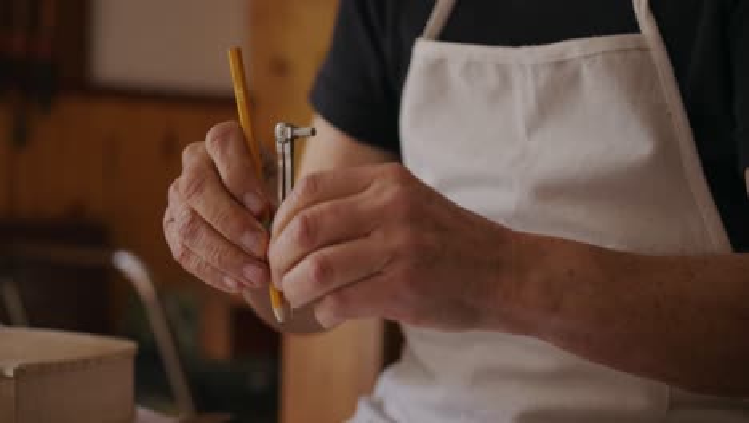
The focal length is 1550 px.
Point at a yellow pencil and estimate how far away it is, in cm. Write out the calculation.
Location: (252, 149)
Opposite edges: (236, 47), (280, 322)
Span in pixels = √((280 − 236)² + (322 − 47)²) = 278 px
Physical span ≈ 16.5 cm
Distance = focal length × physical span / span in pixels = 1550 × 16.5 / 278 = 92.0 cm
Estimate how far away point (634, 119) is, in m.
1.02
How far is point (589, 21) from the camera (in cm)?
105.9
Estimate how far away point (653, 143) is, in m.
1.01
